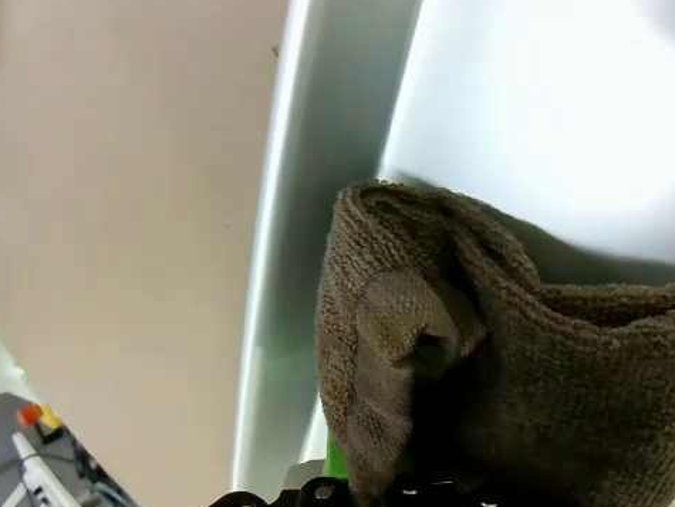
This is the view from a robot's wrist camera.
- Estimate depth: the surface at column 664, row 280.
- approx. 9.7 centimeters
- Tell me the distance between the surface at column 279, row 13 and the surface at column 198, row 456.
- approx. 22.7 centimeters
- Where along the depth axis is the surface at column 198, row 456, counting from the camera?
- approx. 26.2 centimeters
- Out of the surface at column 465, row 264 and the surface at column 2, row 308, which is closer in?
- the surface at column 465, row 264
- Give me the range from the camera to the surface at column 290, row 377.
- approx. 16.2 centimeters
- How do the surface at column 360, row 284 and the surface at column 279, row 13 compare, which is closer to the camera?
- the surface at column 360, row 284
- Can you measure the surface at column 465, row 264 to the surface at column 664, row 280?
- approx. 4.6 centimeters
